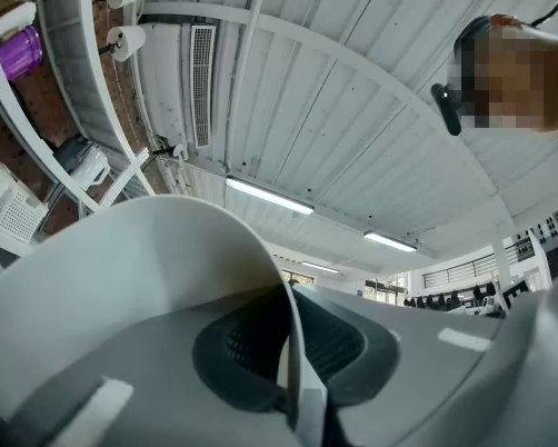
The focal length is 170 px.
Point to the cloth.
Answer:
(151, 257)

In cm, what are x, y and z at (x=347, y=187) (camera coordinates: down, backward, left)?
(-49.9, -220.3, -95.6)

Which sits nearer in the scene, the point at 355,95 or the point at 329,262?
the point at 355,95

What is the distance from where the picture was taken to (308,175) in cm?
218.6

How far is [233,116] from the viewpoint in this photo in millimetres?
1395

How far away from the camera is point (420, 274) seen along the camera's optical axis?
7244 mm

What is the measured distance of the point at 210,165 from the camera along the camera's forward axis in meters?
2.360

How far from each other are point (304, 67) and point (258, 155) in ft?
3.926

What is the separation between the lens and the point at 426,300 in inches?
106.98

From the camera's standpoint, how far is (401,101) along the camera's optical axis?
1041 millimetres

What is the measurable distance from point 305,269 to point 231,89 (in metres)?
5.978

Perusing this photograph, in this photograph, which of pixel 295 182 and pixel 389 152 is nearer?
pixel 389 152

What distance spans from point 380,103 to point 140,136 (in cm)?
265.2

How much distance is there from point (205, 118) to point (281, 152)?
0.958 m

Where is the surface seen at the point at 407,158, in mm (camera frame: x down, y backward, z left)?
(-721, -1525, -1464)

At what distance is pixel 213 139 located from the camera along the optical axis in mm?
2015

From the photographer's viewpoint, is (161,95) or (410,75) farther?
(161,95)

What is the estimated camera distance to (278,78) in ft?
3.878
